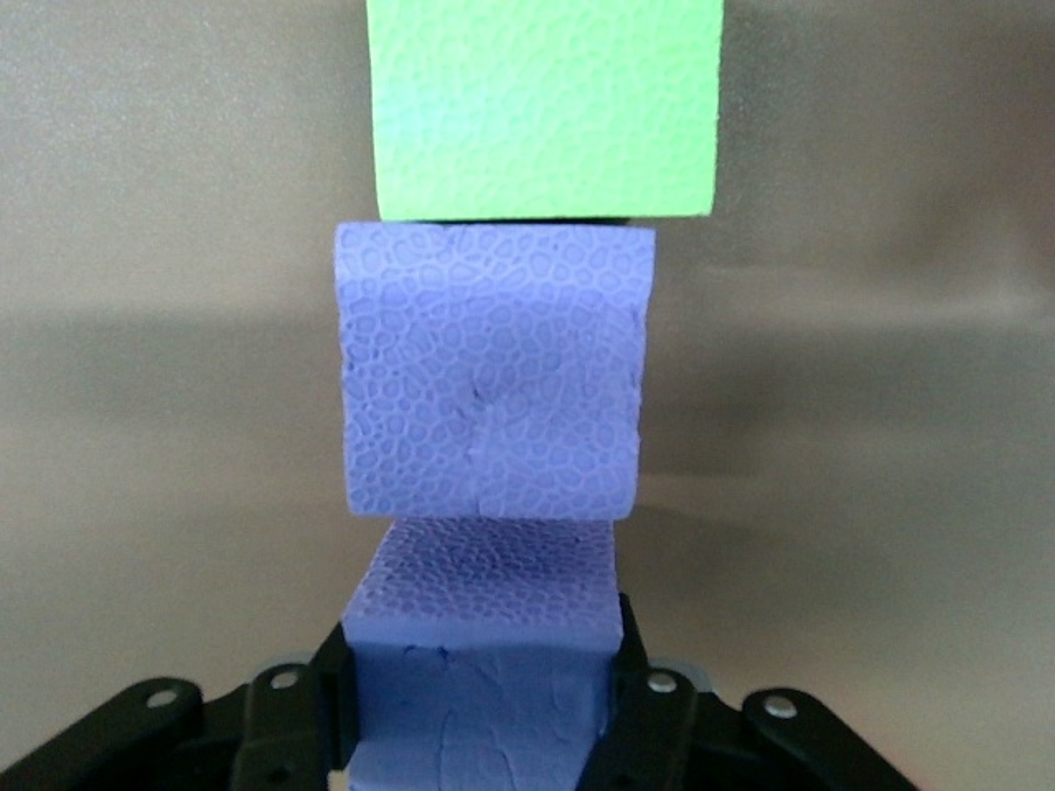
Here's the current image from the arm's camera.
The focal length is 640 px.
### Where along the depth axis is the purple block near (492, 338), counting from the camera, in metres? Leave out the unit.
0.121

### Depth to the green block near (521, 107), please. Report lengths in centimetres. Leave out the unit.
11.0

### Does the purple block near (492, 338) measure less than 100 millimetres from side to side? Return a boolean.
true

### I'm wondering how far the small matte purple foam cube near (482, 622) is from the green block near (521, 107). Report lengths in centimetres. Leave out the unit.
9.4

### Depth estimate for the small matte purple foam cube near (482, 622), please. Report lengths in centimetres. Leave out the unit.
12.1

